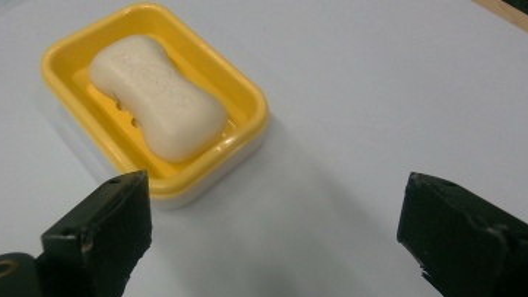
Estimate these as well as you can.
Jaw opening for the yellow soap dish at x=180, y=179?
9.2 centimetres
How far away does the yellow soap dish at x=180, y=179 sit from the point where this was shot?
16.5 centimetres
